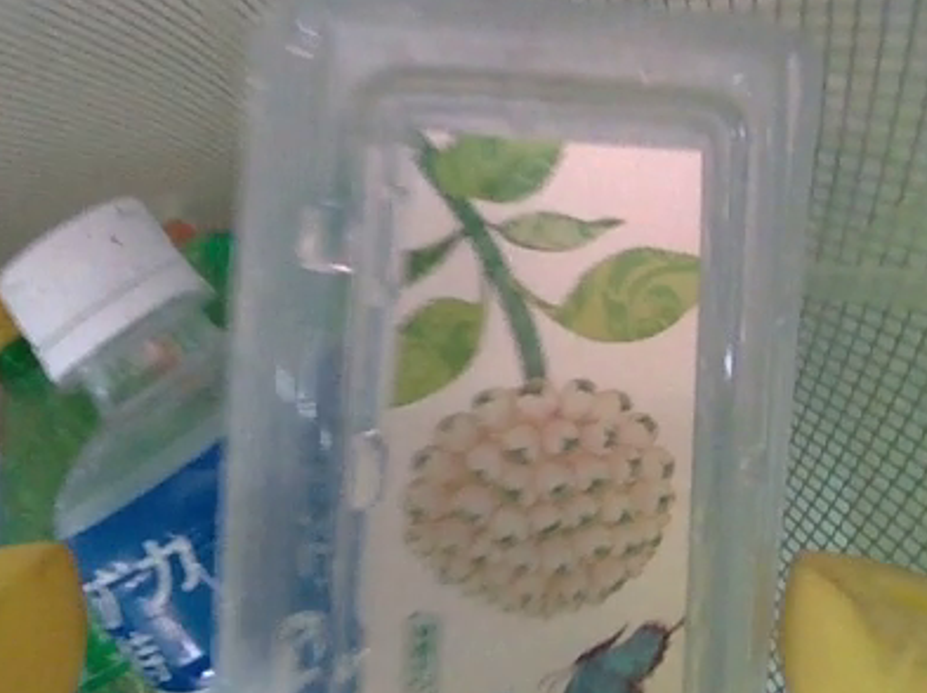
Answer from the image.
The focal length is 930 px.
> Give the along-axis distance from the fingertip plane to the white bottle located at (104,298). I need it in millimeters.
65 mm
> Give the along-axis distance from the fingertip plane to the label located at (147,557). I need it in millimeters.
36 mm
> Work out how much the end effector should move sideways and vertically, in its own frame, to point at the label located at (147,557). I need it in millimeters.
left by 44 mm, down by 31 mm
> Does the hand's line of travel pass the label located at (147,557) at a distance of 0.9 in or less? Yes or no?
no
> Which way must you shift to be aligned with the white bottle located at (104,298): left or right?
left
